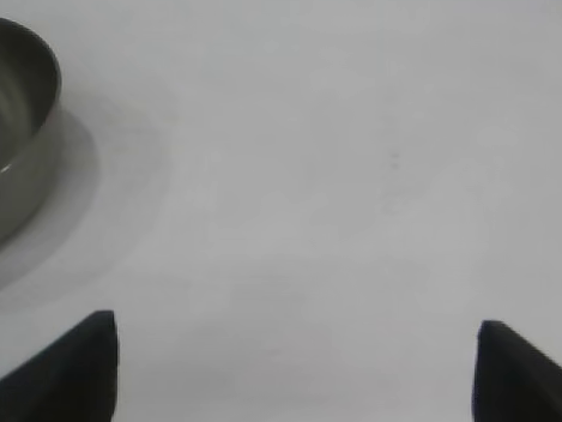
Estimate depth: the point at (269,95). Use centimetres. A rough figure will do.
=> 45 centimeters
Estimate depth: the point at (259,335). Use centimetres. A rough figure will do.
=> 33 centimeters
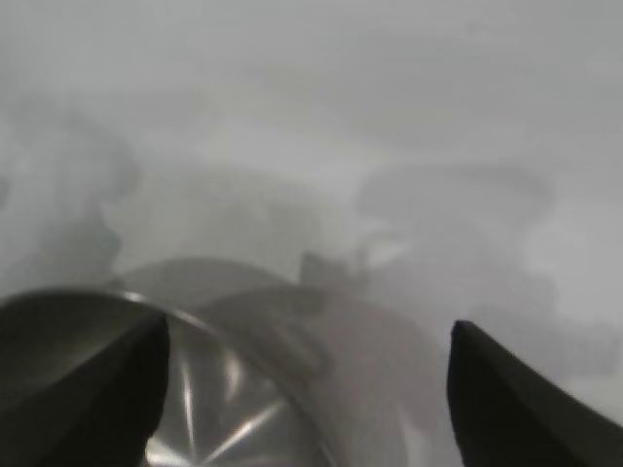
Estimate depth: the point at (246,30). Use centimetres. A rough figure will do.
=> 27 centimeters
Estimate depth: the point at (411,445). Use centimetres. A rough figure will do.
=> 23 centimeters
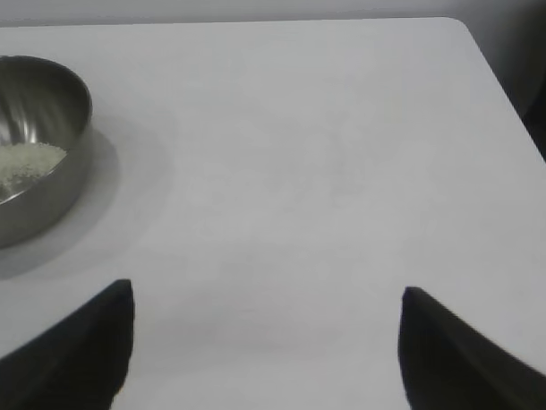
Estimate depth: the point at (157,181). Use centimetres. A rough figure will do.
=> 40 centimeters
Estimate depth: the point at (500,61). Use centimetres. A rough figure will do.
=> 65 centimeters
